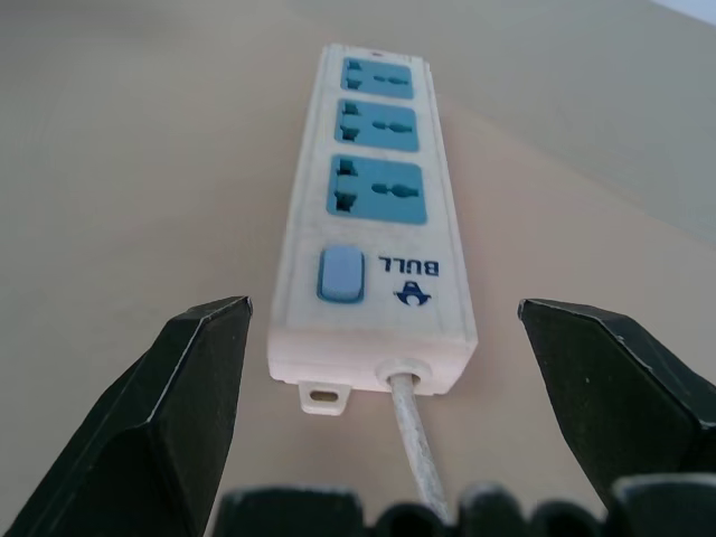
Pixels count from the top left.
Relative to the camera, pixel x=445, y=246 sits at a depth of 14.5 cm.
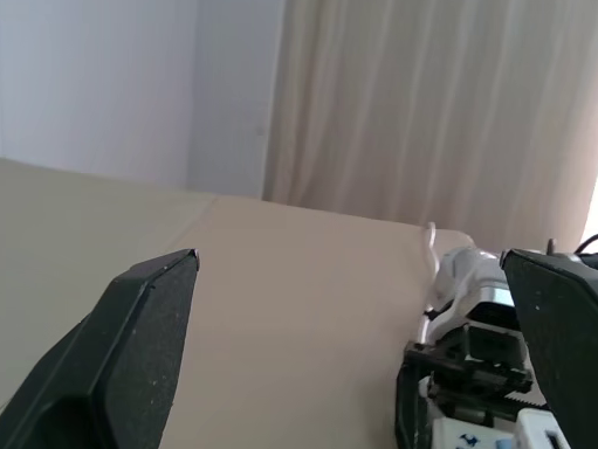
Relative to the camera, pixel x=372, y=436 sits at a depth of 29.2 cm.
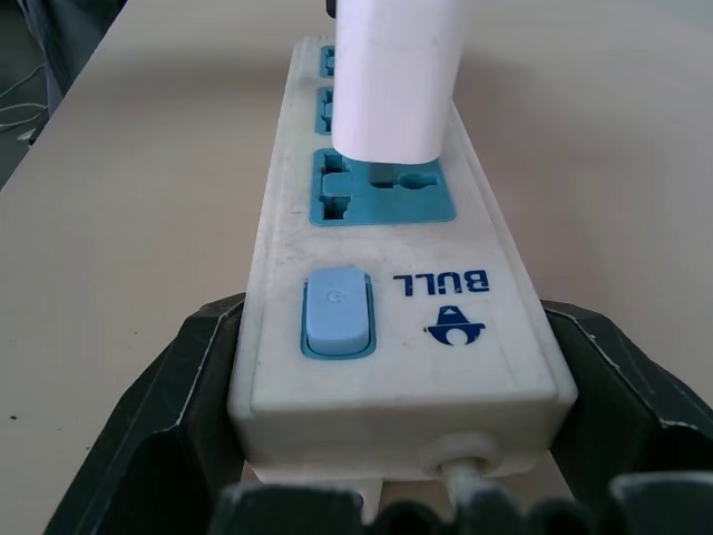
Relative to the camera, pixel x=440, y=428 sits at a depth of 6.9 cm.
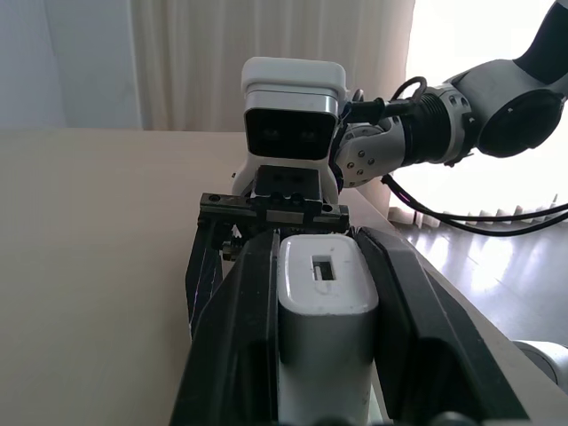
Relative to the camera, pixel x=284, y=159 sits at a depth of 17.6 cm.
